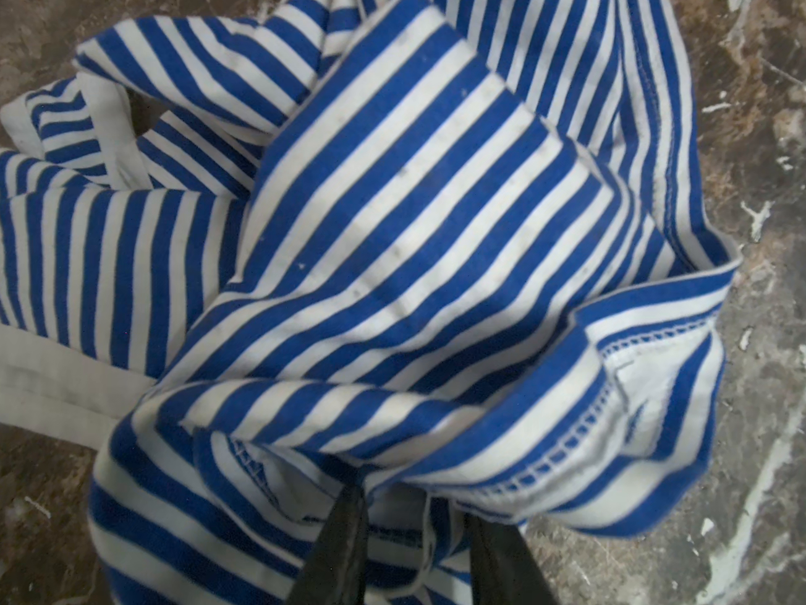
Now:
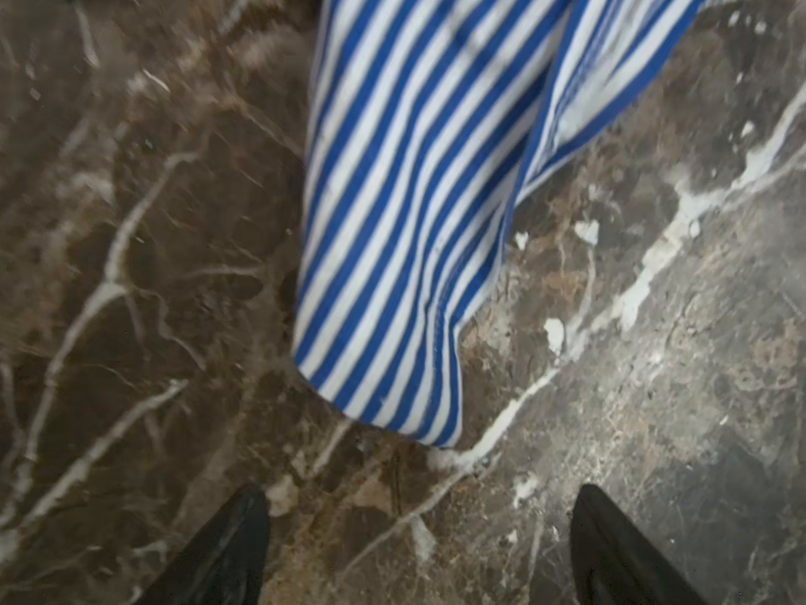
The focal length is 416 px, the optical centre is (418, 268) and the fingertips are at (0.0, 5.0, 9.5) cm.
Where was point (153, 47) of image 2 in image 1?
[33, 465]
